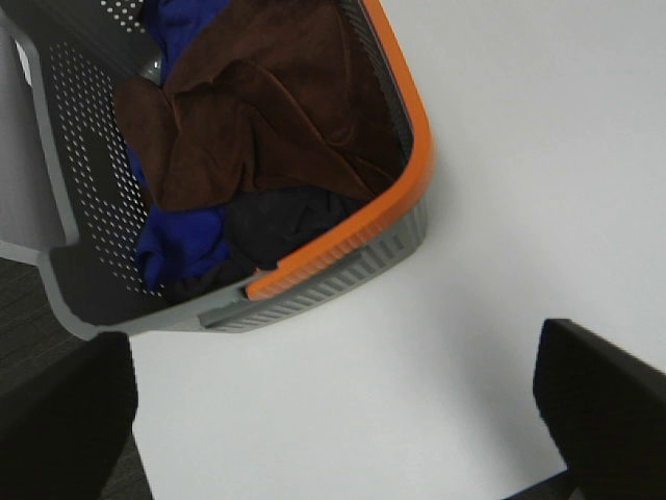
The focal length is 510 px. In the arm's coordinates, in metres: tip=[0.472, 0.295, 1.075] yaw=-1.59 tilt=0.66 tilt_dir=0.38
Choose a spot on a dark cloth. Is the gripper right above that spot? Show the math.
Dark cloth: pixel (286, 223)
Where the gripper would land: (434, 357)
Offset right in the image ~ -0.114 m
Offset up in the image ~ 0.107 m
Image right, in the arm's axes = (cos(yaw), sin(yaw)) = (cos(-1.59), sin(-1.59)) = (-0.019, -1.000)
Image up, in the arm's axes = (-sin(yaw), cos(yaw)) = (1.000, -0.019)
Move = offset right * image right + offset up * image up = -0.114 * (-0.019, -1.000) + 0.107 * (1.000, -0.019) = (0.109, 0.112) m
Target = tip + move = (0.472, 0.295) + (0.109, 0.112) = (0.581, 0.407) m
Distance to move = sqrt(0.109**2 + 0.112**2) = 0.156 m
Lined up (within 0.02 m)? 0.156 >= 0.02, so no
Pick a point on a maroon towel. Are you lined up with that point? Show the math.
Maroon towel: pixel (261, 99)
Where the gripper would land: (434, 357)
Offset right in the image ~ -0.141 m
Offset up in the image ~ 0.222 m
Image right, in the arm's axes = (cos(yaw), sin(yaw)) = (cos(-1.59), sin(-1.59)) = (-0.019, -1.000)
Image up, in the arm's axes = (-sin(yaw), cos(yaw)) = (1.000, -0.019)
Move = offset right * image right + offset up * image up = -0.141 * (-0.019, -1.000) + 0.222 * (1.000, -0.019) = (0.225, 0.137) m
Target = tip + move = (0.472, 0.295) + (0.225, 0.137) = (0.697, 0.432) m
Distance to move = sqrt(0.225**2 + 0.137**2) = 0.263 m
Lined up (within 0.02 m)? 0.263 >= 0.02, so no
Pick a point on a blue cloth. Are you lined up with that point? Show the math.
Blue cloth: pixel (178, 245)
Where the gripper would land: (434, 357)
Offset right in the image ~ -0.213 m
Offset up in the image ~ 0.091 m
Image right, in the arm's axes = (cos(yaw), sin(yaw)) = (cos(-1.59), sin(-1.59)) = (-0.019, -1.000)
Image up, in the arm's axes = (-sin(yaw), cos(yaw)) = (1.000, -0.019)
Move = offset right * image right + offset up * image up = -0.213 * (-0.019, -1.000) + 0.091 * (1.000, -0.019) = (0.095, 0.211) m
Target = tip + move = (0.472, 0.295) + (0.095, 0.211) = (0.567, 0.506) m
Distance to move = sqrt(0.095**2 + 0.211**2) = 0.231 m
Lined up (within 0.02 m)? 0.231 >= 0.02, so no
